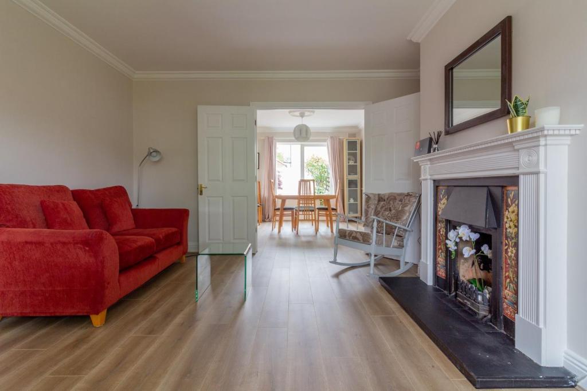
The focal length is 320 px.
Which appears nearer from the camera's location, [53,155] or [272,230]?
[53,155]

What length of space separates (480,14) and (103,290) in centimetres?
323

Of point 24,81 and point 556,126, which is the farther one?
point 24,81

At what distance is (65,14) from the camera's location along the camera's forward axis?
2.97 metres

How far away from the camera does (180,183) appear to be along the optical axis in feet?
14.8

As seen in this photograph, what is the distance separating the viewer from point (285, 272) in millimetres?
3402

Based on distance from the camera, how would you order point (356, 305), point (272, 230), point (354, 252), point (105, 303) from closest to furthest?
point (105, 303)
point (356, 305)
point (354, 252)
point (272, 230)

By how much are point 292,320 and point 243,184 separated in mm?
2511

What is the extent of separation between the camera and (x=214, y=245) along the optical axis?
10.0 feet

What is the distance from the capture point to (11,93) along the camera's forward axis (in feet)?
8.53

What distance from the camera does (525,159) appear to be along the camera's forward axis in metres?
1.62

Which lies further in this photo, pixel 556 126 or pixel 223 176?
pixel 223 176

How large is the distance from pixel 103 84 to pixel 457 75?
152 inches

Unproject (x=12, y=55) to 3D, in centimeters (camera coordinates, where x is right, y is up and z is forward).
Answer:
(-231, 116, 261)

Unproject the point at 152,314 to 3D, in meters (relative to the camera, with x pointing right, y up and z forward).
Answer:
(-1.02, -0.86, 2.30)

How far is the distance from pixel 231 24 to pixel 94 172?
7.50 feet

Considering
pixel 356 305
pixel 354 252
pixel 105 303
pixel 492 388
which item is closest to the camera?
pixel 492 388

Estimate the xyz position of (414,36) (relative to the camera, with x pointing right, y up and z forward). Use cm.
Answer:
(127, 168, 334)

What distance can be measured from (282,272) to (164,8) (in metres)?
2.78

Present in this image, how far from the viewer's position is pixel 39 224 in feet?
7.89

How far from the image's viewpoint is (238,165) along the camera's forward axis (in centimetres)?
437

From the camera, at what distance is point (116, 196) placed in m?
3.54

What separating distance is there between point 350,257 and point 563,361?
2.61m
